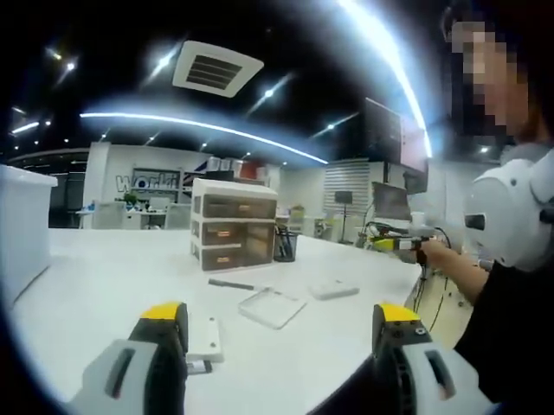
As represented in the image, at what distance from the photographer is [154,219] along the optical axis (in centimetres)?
254.4

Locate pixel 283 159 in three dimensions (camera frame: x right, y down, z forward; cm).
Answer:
(10.4, -196.9, 574.0)

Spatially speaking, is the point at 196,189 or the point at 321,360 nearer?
the point at 321,360

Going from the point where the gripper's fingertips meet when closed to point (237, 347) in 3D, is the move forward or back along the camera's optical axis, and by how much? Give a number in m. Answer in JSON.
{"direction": "forward", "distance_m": 0.072}

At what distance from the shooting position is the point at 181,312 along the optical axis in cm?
9.2

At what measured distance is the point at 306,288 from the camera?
416 mm

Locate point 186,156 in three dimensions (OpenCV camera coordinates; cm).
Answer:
(-282.3, -191.9, 473.7)

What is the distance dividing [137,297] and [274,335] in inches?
10.60

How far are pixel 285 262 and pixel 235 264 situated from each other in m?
0.194

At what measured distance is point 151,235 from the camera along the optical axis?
788mm

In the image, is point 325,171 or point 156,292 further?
point 325,171

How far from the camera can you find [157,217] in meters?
2.585

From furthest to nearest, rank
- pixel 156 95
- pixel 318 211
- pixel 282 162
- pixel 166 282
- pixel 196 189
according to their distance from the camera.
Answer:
pixel 282 162 > pixel 318 211 > pixel 156 95 > pixel 196 189 > pixel 166 282

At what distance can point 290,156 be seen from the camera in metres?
5.443

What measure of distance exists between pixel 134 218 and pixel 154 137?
119.81 inches

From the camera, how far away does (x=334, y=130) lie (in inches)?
137.34

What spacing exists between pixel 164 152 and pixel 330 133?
454.5cm

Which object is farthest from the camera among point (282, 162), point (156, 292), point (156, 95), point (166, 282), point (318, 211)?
point (282, 162)

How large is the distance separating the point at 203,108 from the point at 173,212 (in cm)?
220.1

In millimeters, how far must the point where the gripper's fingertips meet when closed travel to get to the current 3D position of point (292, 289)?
306

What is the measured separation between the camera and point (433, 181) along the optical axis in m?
2.763

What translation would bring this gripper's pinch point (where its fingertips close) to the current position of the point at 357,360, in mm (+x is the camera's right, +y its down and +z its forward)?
(103, 134, 45)

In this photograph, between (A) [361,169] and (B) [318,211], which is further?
(B) [318,211]

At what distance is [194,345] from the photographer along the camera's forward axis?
16.4 cm

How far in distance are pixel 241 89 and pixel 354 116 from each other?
204.3 cm

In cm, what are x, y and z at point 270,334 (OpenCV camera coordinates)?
(-1.5, 17.2, 23.5)

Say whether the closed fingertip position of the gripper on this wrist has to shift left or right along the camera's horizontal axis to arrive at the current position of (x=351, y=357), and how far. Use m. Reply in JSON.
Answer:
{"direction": "right", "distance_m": 0.097}
